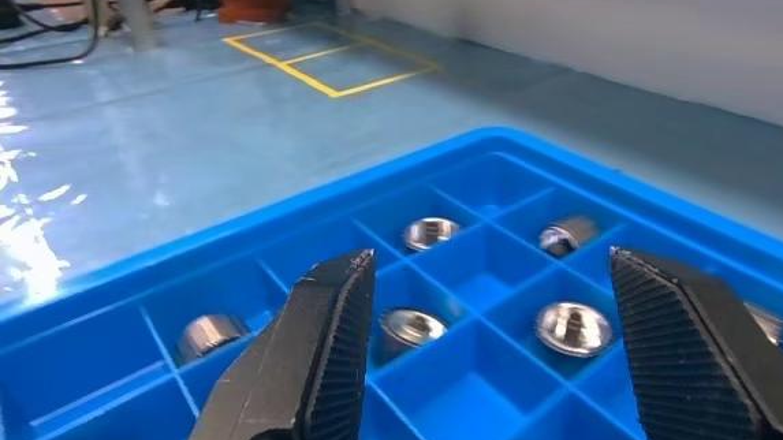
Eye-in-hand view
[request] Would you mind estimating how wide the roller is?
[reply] 33 millimeters
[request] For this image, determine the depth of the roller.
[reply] 247 millimeters
